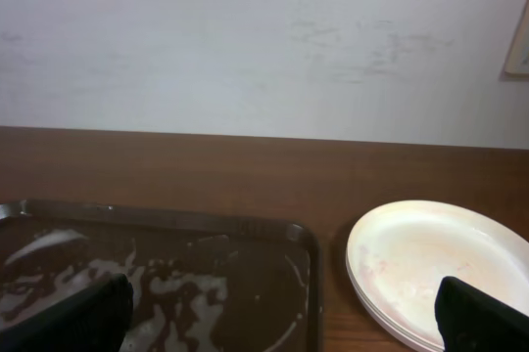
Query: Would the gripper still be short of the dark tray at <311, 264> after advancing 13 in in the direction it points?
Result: No
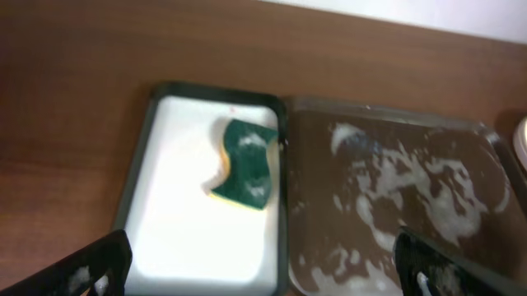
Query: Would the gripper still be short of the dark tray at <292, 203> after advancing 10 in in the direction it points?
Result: No
